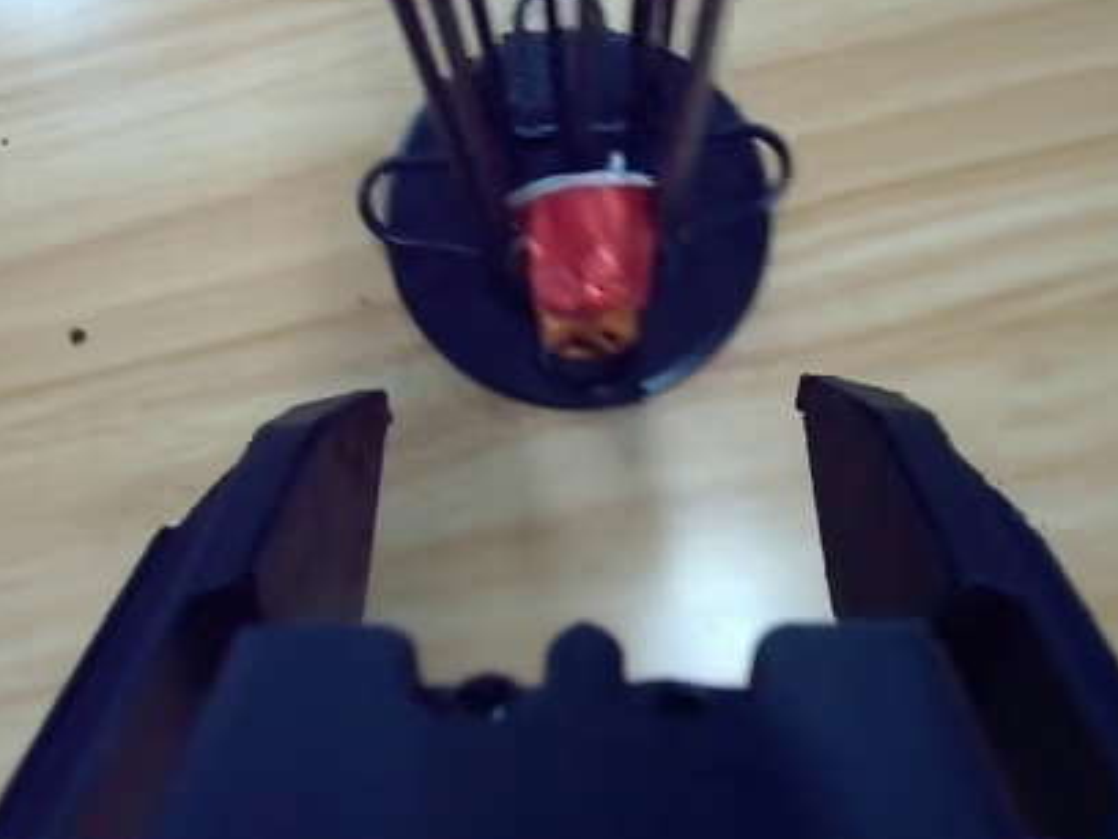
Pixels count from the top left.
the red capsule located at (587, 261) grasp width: 1.2 in.
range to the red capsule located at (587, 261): 7.1 in.
